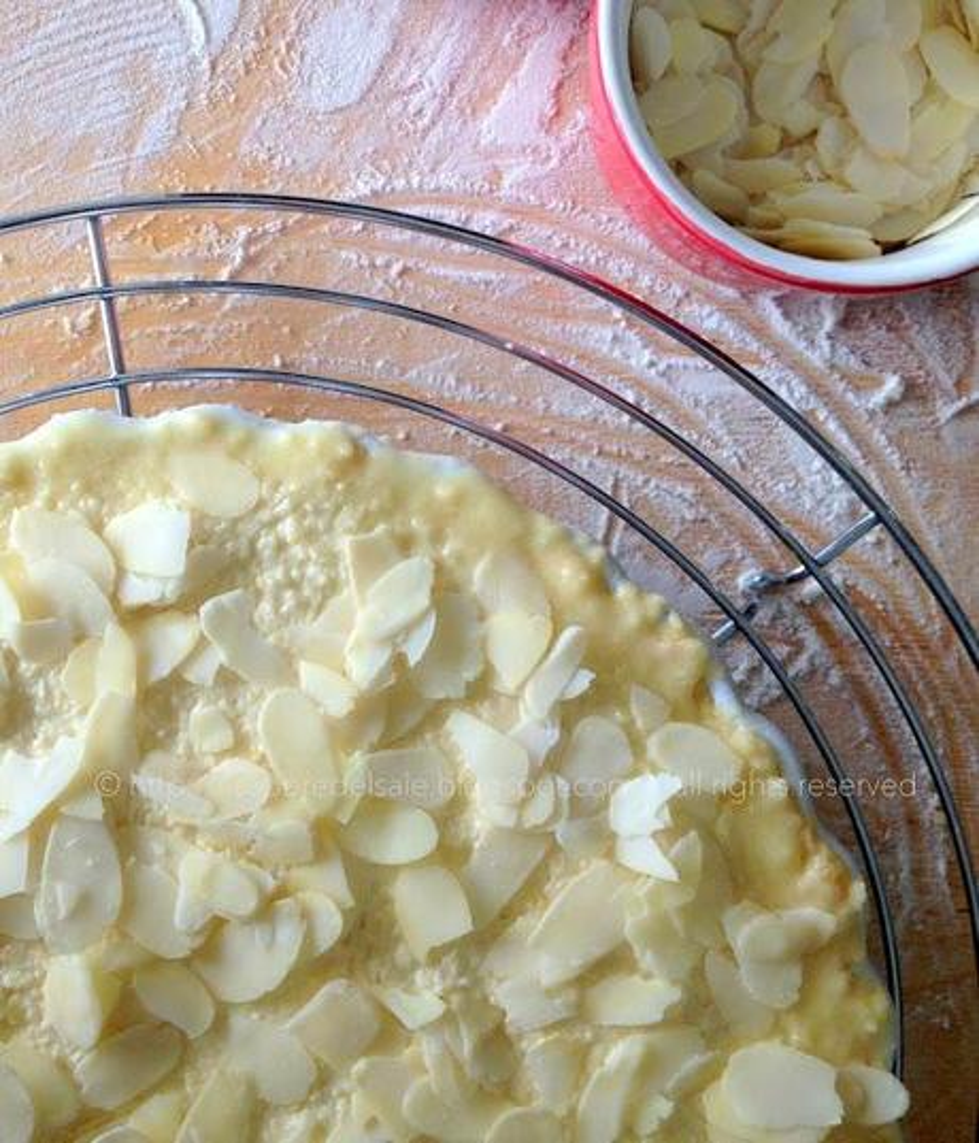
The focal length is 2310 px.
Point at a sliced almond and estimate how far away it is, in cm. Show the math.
Pixel: (77, 884)
Edges: (67, 952), (84, 820)
Span in the image = √((84 - 67)² + (952 - 820)²) = 133 px
True span ≈ 2.2 cm
Distance from the camera = focal length · true span / span in the image = 2310 · 2.2 / 133 = 38.2 cm
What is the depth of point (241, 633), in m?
0.391
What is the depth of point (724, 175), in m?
0.451
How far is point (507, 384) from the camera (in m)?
0.467
